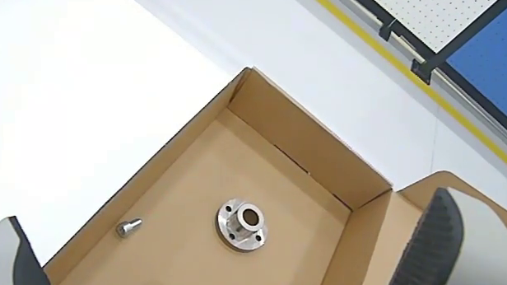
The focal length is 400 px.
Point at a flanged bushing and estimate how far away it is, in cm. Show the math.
Location: (240, 220)
Edges: (241, 201), (241, 252)
Apparent size = 252 - 201 = 51 px
True size ~ 4.7 cm
Depth = focal length * true size / apparent size = 400 * 4.7 / 51 = 36.9 cm
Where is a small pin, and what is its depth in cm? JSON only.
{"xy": [127, 226], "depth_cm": 33.5}
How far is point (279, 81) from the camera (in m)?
1.379
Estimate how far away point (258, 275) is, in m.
0.372
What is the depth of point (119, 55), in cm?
42.2
